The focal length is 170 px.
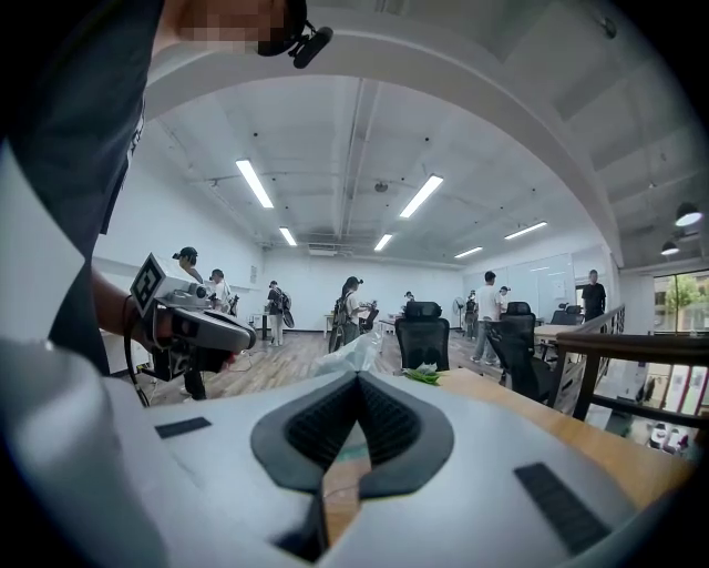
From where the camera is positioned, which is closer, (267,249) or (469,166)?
(469,166)

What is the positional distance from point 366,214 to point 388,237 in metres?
0.920

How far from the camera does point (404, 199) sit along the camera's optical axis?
370.3 cm

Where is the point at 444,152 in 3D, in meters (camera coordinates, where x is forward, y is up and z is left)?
(2.239, 2.322, -1.535)

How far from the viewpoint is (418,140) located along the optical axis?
208.7 centimetres

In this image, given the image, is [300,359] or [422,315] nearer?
[422,315]

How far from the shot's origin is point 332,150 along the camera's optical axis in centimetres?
223.0

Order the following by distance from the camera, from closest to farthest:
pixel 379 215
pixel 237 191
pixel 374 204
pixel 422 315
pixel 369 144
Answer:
pixel 422 315 → pixel 369 144 → pixel 237 191 → pixel 374 204 → pixel 379 215

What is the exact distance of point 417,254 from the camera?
5.795 meters

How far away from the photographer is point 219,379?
1.758 meters

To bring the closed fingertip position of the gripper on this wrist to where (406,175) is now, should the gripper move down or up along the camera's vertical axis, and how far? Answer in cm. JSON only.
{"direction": "up", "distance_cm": 228.2}

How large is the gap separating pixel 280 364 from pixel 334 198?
3.582 meters

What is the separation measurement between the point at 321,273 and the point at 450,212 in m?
4.455

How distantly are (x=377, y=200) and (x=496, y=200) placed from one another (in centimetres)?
309.2

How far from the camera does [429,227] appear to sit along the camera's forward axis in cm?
498.9

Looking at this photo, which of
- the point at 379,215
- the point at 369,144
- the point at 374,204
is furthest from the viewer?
the point at 379,215

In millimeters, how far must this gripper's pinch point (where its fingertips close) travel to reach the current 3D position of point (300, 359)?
3379

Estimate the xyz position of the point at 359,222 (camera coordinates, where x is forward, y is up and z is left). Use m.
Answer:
(4.848, 1.932, -0.102)

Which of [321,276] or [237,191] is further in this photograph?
[321,276]

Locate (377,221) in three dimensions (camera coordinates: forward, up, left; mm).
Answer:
(4773, 1945, -629)

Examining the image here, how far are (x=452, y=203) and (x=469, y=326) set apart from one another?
391.9 cm

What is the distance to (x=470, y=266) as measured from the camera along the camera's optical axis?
582.8 centimetres

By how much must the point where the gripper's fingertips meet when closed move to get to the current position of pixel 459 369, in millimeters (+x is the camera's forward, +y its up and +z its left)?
(734, -440, -617)

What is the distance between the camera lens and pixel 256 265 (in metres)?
5.244

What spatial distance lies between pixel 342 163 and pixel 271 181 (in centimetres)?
148.9

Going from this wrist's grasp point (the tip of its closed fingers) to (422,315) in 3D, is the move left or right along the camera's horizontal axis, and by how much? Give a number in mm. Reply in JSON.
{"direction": "right", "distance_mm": 634}

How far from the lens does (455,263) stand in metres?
5.809
